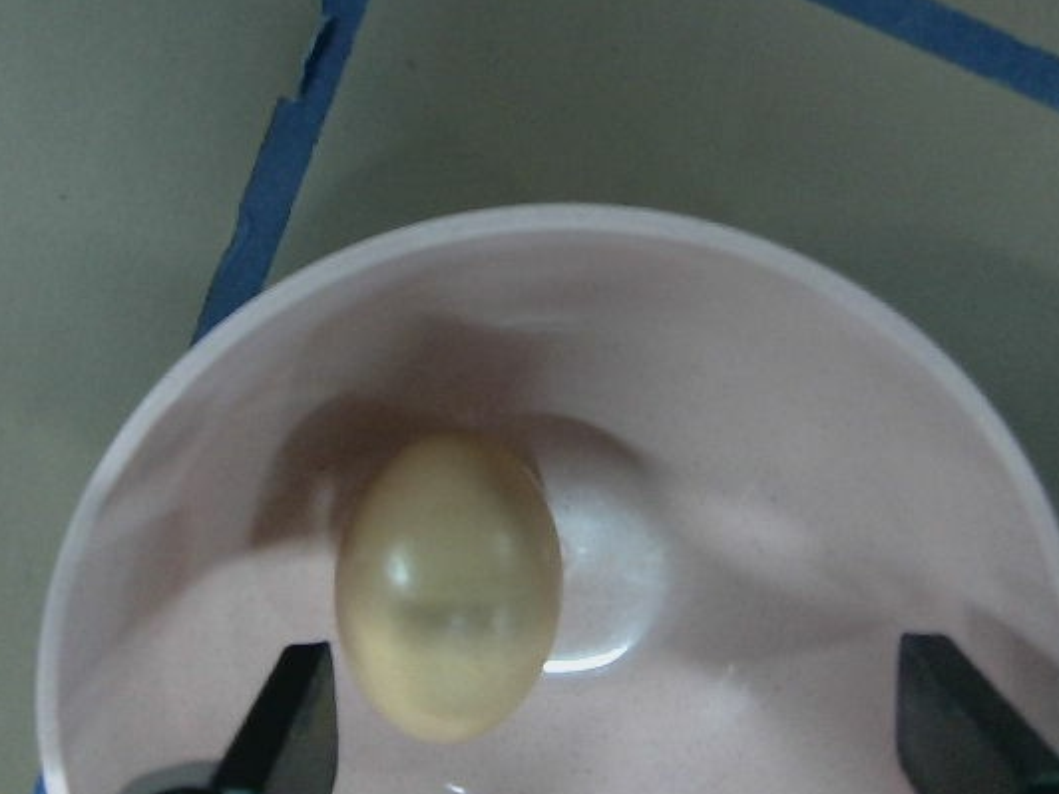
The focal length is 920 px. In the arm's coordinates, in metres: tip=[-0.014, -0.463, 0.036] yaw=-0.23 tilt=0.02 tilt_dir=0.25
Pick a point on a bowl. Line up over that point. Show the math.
Bowl: pixel (785, 488)
Spot straight below the gripper: (595, 595)
Error right in the picture ≈ 0.037 m
Error up in the picture ≈ 0.024 m
Picture right, in the arm's axes = (cos(yaw), sin(yaw)) = (cos(-0.23), sin(-0.23)) = (0.974, -0.228)
Picture up, in the arm's axes = (-sin(yaw), cos(yaw)) = (0.228, 0.974)
Move = error right × picture right + error up × picture up = 0.037 × (0.974, -0.228) + 0.024 × (0.228, 0.974) = (0.042, 0.015) m
New position = tip + move = (-0.014, -0.463) + (0.042, 0.015) = (0.028, -0.448) m
Length of the move = √(0.042² + 0.015²) = 0.045 m
Already lined up (within 0.02 m)? 0.045 ≥ 0.02, so no
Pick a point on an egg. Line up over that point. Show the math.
Egg: pixel (448, 560)
Spot straight below the gripper: (595, 595)
Error right in the picture ≈ -0.027 m
Error up in the picture ≈ 0.019 m
Picture right, in the arm's axes = (cos(yaw), sin(yaw)) = (cos(-0.23), sin(-0.23)) = (0.974, -0.228)
Picture up, in the arm's axes = (-sin(yaw), cos(yaw)) = (0.228, 0.974)
Move = error right × picture right + error up × picture up = -0.027 × (0.974, -0.228) + 0.019 × (0.228, 0.974) = (-0.022, 0.025) m
New position = tip + move = (-0.014, -0.463) + (-0.022, 0.025) = (-0.036, -0.438) m
Length of the move = √((-0.022)² + 0.025²) = 0.033 m
Already lined up (within 0.02 m)? 0.033 ≥ 0.02, so no
